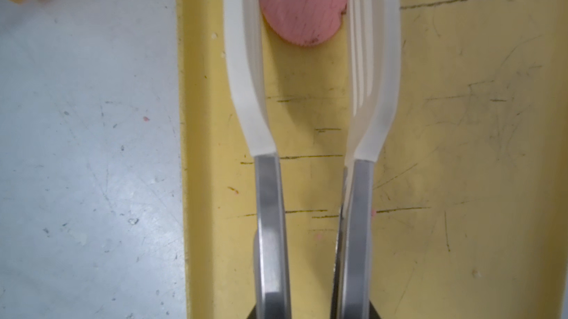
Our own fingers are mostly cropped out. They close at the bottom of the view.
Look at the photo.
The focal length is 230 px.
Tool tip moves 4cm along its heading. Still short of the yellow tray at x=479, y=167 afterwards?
Yes.

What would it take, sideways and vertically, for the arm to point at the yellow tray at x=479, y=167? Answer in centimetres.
Right 9.8cm and up 3.0cm.

